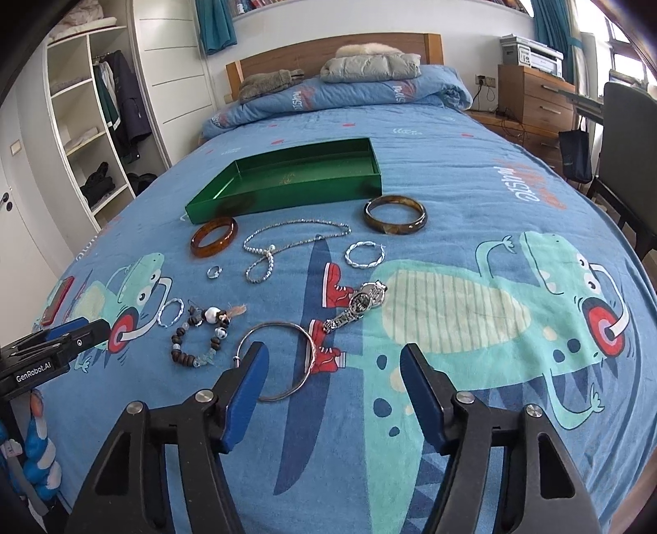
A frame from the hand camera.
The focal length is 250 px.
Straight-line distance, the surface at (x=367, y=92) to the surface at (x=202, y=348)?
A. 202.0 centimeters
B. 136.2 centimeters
B. 136.2 centimeters
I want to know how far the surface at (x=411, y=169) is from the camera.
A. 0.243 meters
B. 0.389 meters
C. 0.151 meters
B. 0.389 meters
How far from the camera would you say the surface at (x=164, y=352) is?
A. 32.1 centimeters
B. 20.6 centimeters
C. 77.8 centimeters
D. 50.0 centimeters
B. 20.6 centimeters
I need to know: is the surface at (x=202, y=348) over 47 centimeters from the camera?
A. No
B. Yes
A. No
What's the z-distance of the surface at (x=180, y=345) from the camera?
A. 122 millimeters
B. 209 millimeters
B. 209 millimeters
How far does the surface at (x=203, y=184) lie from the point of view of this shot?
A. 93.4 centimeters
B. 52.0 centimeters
B. 52.0 centimeters
